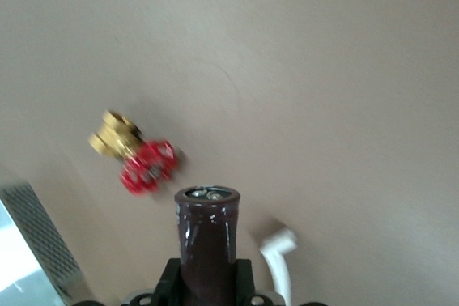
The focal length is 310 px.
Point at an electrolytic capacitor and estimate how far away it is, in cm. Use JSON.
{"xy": [207, 255], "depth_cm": 13.8}
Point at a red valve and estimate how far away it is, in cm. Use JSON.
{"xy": [146, 166], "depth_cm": 24.5}
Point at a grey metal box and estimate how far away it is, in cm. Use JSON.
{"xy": [15, 255], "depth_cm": 27.7}
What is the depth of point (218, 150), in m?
0.278
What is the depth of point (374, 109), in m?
0.254
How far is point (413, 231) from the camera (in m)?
0.258
